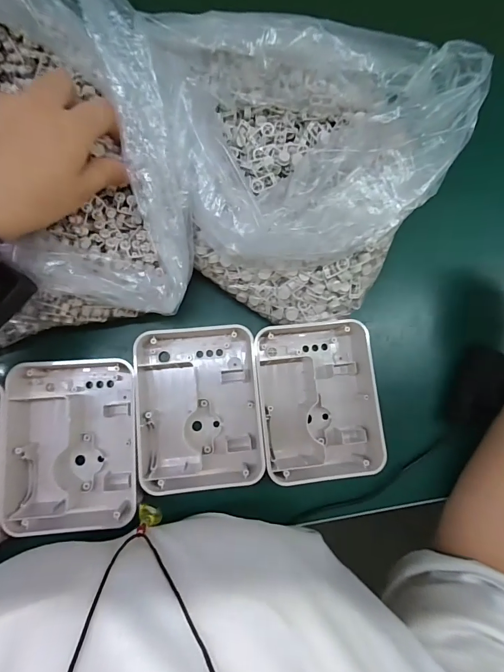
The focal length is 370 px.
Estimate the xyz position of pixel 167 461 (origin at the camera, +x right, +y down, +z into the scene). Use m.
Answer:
(-0.073, 0.107, 0.322)

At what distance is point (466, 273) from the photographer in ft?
1.350

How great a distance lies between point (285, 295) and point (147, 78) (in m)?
0.182

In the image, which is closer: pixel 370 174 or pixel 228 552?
pixel 228 552

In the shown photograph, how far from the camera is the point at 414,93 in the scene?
0.303m

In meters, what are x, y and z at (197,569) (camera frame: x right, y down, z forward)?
(-0.031, 0.132, 0.215)

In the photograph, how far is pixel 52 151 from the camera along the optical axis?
0.205m

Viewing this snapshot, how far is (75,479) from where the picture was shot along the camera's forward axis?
31.3 cm

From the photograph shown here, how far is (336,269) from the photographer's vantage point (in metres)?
0.309

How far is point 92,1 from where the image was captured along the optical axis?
214 millimetres

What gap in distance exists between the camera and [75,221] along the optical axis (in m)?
0.267

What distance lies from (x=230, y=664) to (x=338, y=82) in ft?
1.338

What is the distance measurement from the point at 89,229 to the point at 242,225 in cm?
11.9

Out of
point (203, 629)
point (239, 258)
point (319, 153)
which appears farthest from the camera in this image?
point (319, 153)

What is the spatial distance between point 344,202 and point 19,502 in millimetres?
349

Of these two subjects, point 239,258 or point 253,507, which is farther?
point 253,507

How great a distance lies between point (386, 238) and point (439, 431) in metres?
0.184

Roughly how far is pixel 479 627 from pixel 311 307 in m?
0.246

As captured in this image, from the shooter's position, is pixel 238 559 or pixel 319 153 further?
pixel 319 153

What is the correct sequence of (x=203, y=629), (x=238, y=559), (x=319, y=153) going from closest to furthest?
(x=203, y=629), (x=238, y=559), (x=319, y=153)

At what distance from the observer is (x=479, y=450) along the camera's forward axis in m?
0.334

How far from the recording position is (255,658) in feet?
0.564

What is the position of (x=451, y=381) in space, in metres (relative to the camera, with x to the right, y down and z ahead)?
(0.184, 0.041, 0.347)
